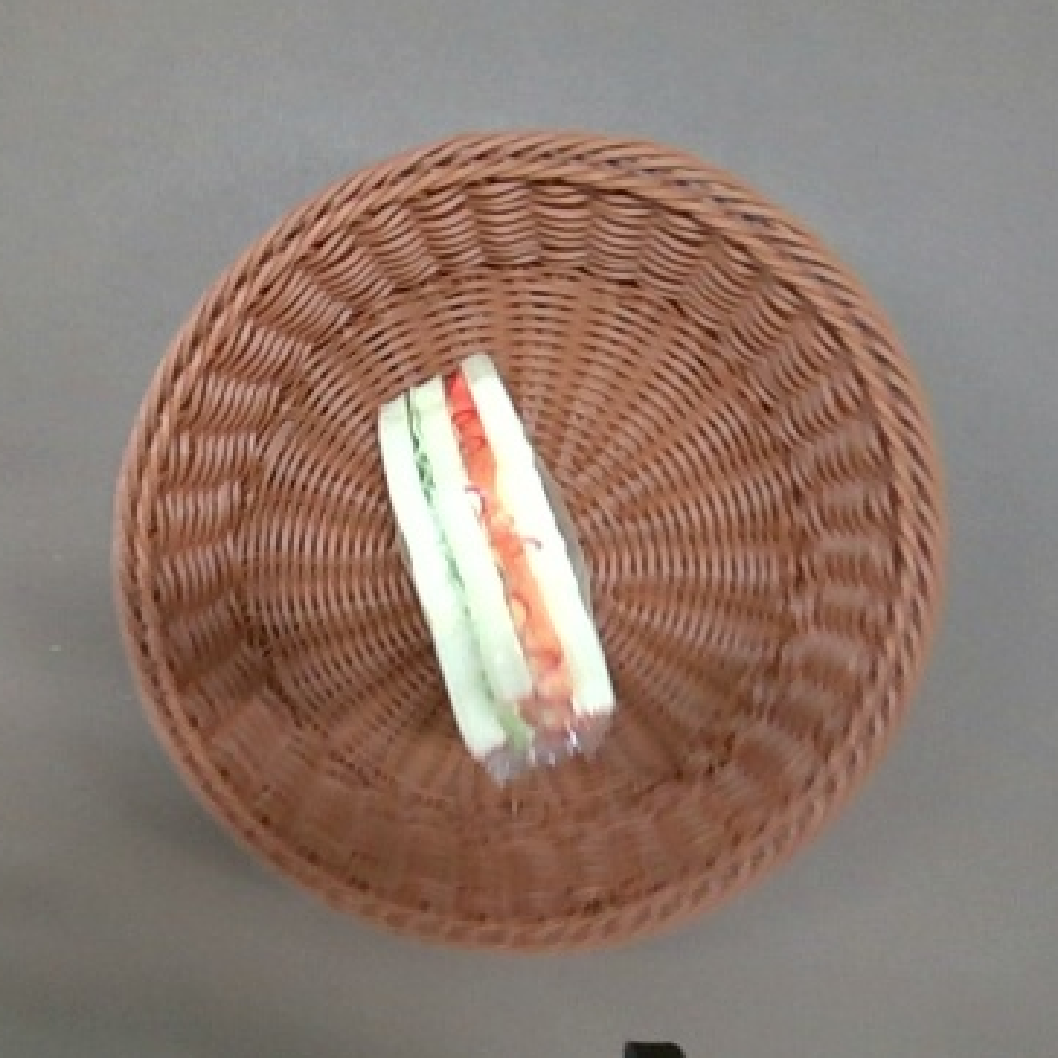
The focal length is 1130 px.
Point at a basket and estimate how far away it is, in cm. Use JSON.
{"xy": [231, 710], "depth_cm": 44.2}
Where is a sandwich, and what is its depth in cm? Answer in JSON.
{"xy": [495, 568], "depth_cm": 35.9}
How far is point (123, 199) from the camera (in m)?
0.431
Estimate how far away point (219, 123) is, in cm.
42.2
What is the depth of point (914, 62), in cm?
40.1
